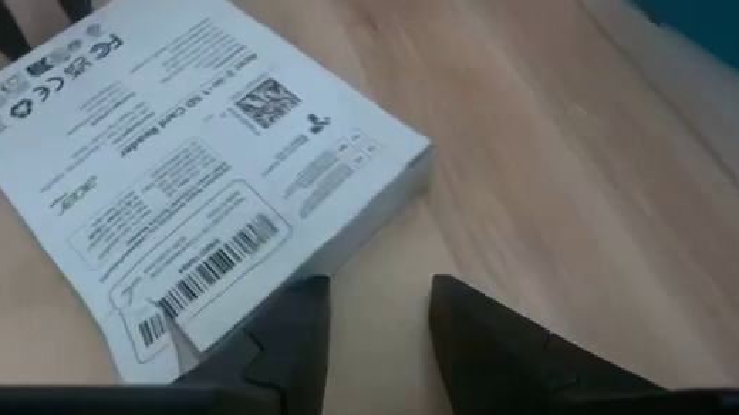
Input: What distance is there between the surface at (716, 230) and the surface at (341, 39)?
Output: Close to 10.3 cm.
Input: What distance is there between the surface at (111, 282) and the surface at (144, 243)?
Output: Close to 1.0 cm.
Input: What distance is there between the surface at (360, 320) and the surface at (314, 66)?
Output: Close to 6.0 cm.
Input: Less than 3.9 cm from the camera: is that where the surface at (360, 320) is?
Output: No
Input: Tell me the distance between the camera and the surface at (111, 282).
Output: Roughly 8.8 cm from the viewpoint.
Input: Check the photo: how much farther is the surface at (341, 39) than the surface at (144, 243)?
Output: About 4.1 cm further away.
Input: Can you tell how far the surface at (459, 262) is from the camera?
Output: That's 10.2 cm.
